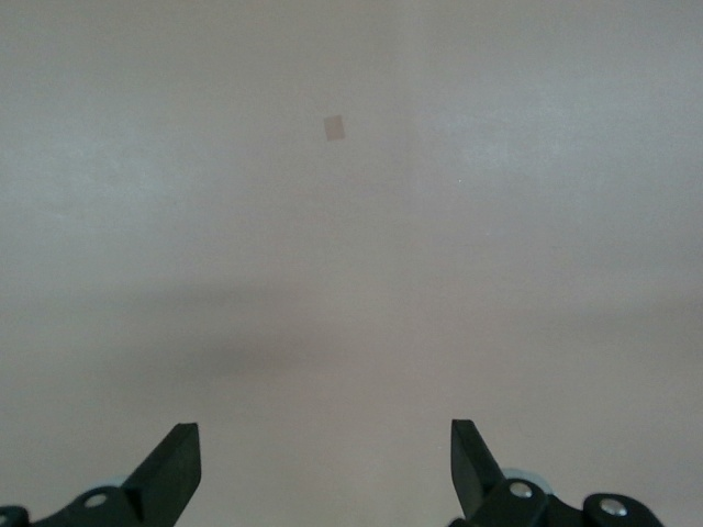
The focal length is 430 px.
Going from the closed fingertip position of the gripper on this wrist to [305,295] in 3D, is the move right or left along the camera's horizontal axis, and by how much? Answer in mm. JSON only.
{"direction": "left", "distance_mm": 57}

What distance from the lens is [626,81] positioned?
0.531m

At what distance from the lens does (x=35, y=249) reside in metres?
0.579

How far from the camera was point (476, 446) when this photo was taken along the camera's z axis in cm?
12.6

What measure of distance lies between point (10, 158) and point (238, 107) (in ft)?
1.029

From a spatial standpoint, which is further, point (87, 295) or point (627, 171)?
point (87, 295)

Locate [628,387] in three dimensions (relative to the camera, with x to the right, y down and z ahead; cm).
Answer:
(38.8, 16.8, 59.8)

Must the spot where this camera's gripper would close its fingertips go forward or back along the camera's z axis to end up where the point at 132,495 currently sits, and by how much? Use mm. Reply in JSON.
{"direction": "back", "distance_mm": 51}

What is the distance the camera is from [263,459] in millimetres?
627

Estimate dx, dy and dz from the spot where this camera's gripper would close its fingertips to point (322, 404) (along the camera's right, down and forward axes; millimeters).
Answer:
(-36, 134, 447)

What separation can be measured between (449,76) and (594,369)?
44.6 centimetres

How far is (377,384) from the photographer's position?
1.984ft

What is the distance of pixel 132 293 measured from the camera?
0.588 meters

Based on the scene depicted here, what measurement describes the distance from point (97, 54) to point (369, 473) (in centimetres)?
68.0

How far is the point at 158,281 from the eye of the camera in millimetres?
585

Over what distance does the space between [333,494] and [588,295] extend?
1.530 feet

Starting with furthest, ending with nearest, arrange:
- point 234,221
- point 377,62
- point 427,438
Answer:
point 427,438 > point 234,221 > point 377,62

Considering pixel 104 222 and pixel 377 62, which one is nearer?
pixel 377 62

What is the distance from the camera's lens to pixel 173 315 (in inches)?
23.33

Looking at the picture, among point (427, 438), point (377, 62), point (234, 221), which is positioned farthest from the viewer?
point (427, 438)

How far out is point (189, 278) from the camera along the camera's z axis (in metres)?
0.583

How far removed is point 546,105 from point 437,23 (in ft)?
0.563

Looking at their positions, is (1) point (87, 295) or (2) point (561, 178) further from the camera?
(1) point (87, 295)

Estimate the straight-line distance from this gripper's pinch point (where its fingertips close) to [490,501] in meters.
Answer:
0.074

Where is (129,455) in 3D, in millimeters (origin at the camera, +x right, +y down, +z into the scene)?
(-337, 279, 629)

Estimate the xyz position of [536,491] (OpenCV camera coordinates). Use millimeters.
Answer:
(43, 53, 100)

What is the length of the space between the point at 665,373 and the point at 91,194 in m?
0.828
